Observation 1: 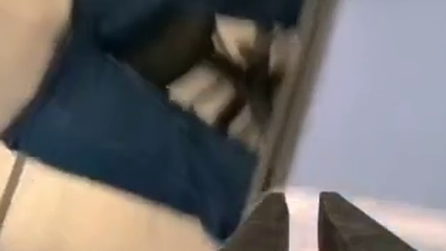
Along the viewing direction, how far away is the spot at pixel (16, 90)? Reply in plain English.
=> Depth: 640mm.
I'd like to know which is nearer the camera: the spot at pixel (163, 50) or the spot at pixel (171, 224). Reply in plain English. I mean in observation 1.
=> The spot at pixel (163, 50) is the nearer one.
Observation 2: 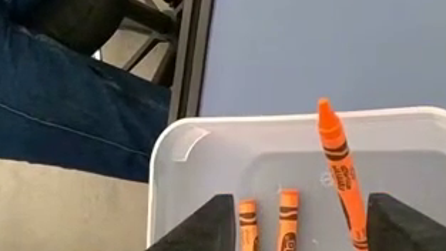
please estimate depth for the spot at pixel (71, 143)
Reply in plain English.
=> 718mm.
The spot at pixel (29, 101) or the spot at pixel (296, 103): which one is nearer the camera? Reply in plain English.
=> The spot at pixel (296, 103) is closest.
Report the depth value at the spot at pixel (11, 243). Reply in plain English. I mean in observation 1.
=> Close to 1759mm.
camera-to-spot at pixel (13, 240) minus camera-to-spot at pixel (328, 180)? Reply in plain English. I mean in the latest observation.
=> The spot at pixel (13, 240) is farther by 1366mm.
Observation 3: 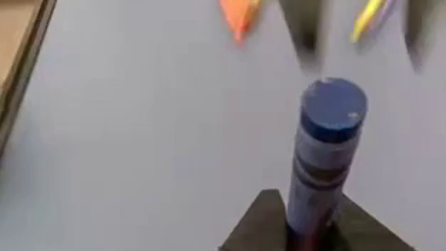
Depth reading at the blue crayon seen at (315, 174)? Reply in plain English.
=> Maybe 71mm.
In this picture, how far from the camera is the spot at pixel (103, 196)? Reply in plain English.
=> 336mm from the camera.
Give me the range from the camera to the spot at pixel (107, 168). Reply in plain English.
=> Around 349mm.
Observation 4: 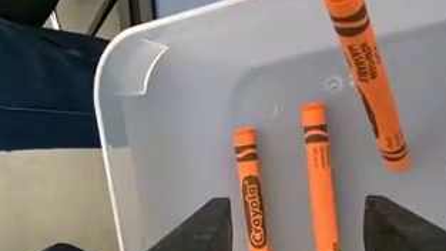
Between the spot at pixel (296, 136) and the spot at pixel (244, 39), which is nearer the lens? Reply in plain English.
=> That would be the spot at pixel (244, 39).
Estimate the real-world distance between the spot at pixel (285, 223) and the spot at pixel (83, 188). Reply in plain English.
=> Around 1284mm.
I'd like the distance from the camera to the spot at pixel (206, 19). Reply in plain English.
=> It's 124mm away.
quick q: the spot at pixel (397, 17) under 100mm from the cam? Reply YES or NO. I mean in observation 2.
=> NO
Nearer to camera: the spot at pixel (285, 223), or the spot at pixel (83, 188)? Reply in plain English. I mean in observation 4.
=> The spot at pixel (285, 223) is closest.
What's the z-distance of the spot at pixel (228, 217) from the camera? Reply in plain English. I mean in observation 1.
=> Approximately 782mm.
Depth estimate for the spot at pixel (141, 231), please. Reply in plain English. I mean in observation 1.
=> That's 1400mm.
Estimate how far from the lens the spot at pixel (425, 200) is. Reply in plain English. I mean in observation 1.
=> Somewhere near 222mm.
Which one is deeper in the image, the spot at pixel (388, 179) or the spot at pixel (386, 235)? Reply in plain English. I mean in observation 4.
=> It's the spot at pixel (388, 179).
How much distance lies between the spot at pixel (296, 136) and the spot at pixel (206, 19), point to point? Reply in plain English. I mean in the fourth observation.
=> 69mm
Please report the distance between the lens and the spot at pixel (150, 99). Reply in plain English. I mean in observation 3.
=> The spot at pixel (150, 99) sits about 386mm away.
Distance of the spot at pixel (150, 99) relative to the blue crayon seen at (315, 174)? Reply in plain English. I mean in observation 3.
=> I get 325mm.
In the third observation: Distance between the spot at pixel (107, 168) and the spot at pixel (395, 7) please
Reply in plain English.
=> Around 283mm.
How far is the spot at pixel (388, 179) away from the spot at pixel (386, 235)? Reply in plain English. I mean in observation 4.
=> The distance is about 79mm.
